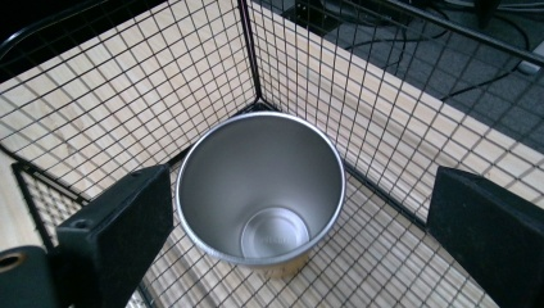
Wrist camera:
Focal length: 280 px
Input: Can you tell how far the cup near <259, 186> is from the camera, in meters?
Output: Roughly 0.222 meters from the viewpoint.
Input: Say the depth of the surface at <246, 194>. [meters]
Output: 0.221 meters from the camera.
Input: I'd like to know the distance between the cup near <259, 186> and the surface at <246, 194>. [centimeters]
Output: About 1.2 centimeters.
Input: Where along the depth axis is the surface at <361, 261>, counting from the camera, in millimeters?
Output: Around 223 millimeters.
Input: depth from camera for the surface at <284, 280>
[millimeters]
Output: Depth: 219 millimeters.
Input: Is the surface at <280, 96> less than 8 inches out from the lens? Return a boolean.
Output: false
